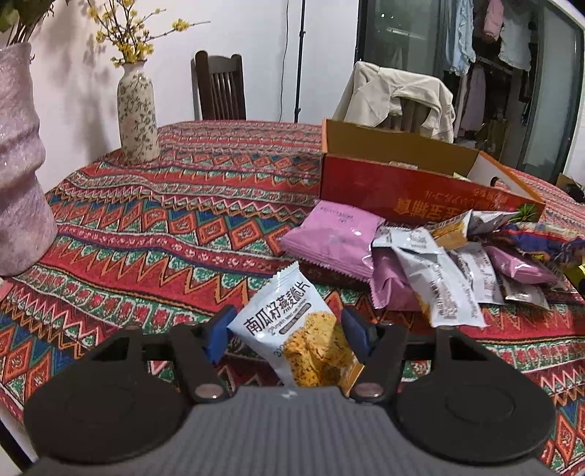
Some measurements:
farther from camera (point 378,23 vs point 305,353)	Point 378,23
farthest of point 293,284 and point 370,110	Point 370,110
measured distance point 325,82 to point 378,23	68 cm
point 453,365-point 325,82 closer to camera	Point 453,365
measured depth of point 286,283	14 cm
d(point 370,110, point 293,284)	119 cm
